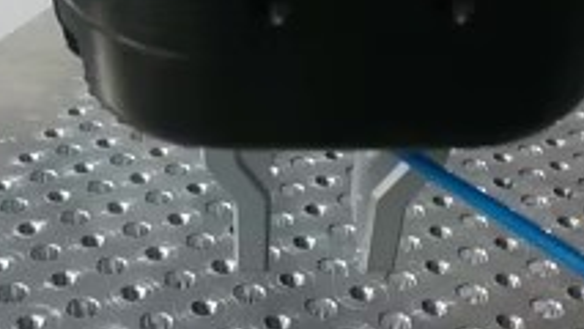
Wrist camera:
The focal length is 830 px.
- Give me the range from the camera to pixel (429, 297).
- approx. 23.3 centimeters
- Give me the range from the camera to pixel (346, 242).
- approx. 25.3 centimeters
- Give me the range from the camera to pixel (58, 61).
- approx. 35.9 centimeters
- Give me the range from the camera to pixel (26, 39).
- approx. 37.9 centimeters
- Give me the range from the camera to pixel (442, 215).
- approx. 27.3 centimeters
